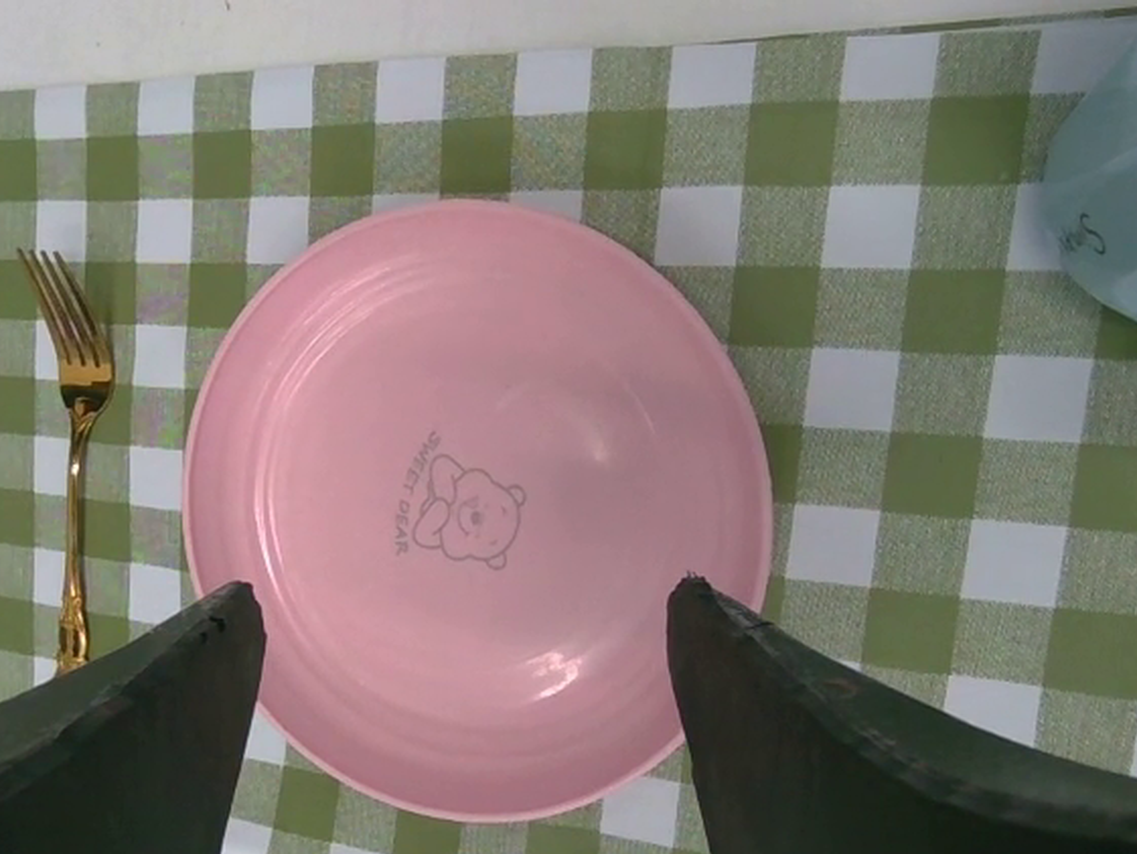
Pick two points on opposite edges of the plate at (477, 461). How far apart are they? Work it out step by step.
Physical size ≈ 19.8 cm
Edge pixels: (337, 232), (625, 781)
Apparent size = √((625 - 337)² + (781 - 232)²) = 620 px
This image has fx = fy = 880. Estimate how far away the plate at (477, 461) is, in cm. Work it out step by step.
Depth = focal length × physical size / apparent size = 880 × 19.8 / 620 = 28.1 cm
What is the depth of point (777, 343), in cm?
27.0
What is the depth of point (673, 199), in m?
0.275
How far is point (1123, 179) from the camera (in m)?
0.171
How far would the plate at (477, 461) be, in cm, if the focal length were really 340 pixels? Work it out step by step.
Depth = focal length × physical size / apparent size = 340 × 19.8 / 620 = 10.9 cm
